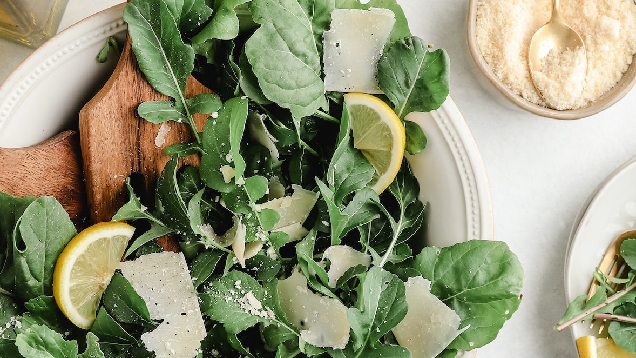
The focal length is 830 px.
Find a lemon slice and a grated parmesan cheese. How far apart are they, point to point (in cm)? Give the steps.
Lemon slice: at (88, 270), depth ≈ 37.5 cm
Grated parmesan cheese: at (580, 9), depth ≈ 47.9 cm
Gap across the image ≈ 28.7 cm
Depth gap = 47.9 − 37.5 = 10.4 cm
Distance = √(gap across the image² + depth gap²) = √(28.7² + 10.4²) = 30.5 cm
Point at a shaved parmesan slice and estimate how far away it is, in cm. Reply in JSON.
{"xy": [167, 305], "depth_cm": 37.5}
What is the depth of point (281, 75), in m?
0.39
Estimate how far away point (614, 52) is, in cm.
46.9
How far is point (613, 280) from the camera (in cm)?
46.7
